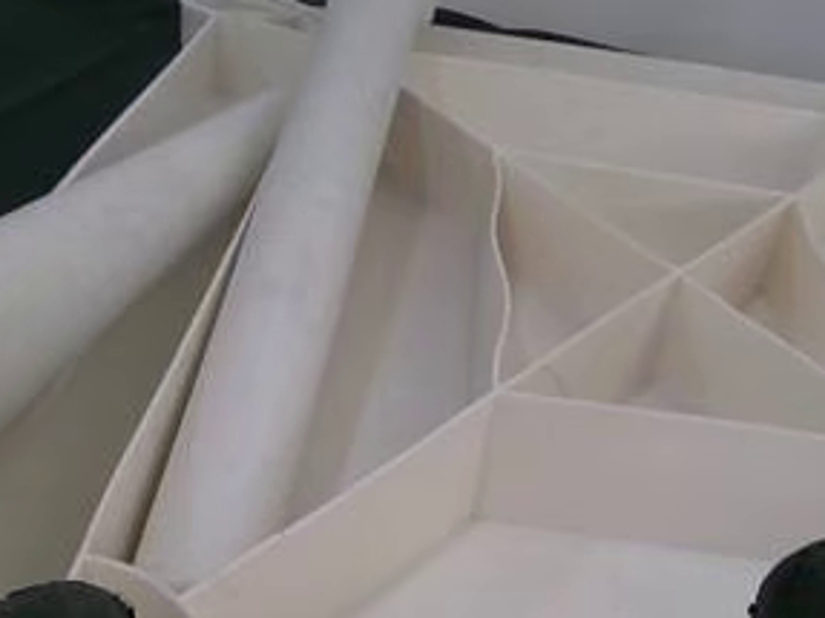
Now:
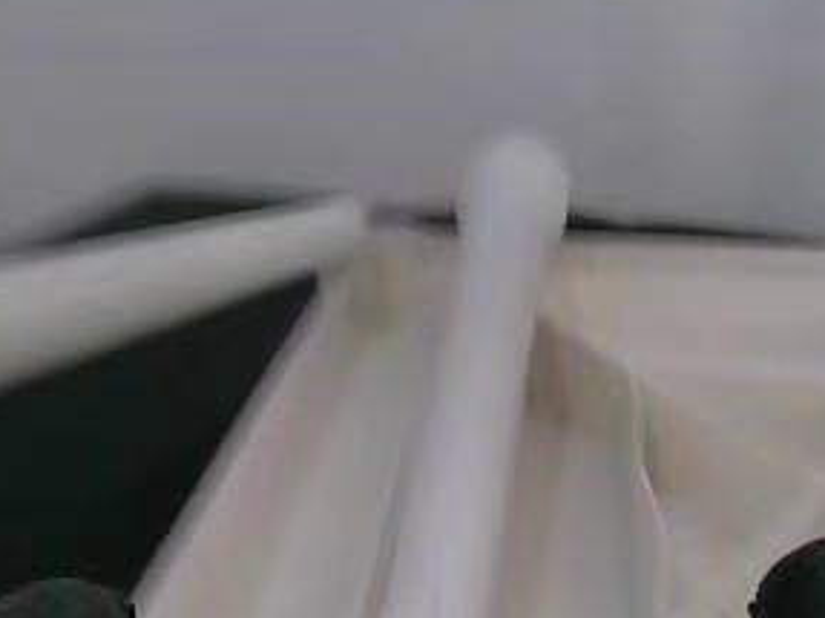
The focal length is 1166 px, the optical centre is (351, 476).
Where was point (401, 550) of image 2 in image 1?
[233, 284]
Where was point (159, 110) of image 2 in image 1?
out of view
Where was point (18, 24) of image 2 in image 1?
out of view
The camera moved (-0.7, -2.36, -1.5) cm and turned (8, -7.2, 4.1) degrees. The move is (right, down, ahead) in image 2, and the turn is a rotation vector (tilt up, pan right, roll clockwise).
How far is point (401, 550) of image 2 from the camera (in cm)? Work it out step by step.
Match in image 1: (233, 284)
Lens distortion: small
Without the rotation = (233, 284) rotated by (-8, 7.2, -4.1) degrees = (373, 453)
Parallax in y = 453 − 550 = -97 px
Pixels from centre = 453 − 476 = -23 px
Depth = (focal length × move down − pixels from centre × move ahead) / parallax = (1166 × (-2.36) − (-23) × (-1.5)) / (-97) = (-2751.76 − 34.5) / (-97) = -2786.26 / (-97) = 28.7 cm
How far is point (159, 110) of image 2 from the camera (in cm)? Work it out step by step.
Match in image 1: out of view, so can't triangulate
Estimated depth ≈ 82.0 cm
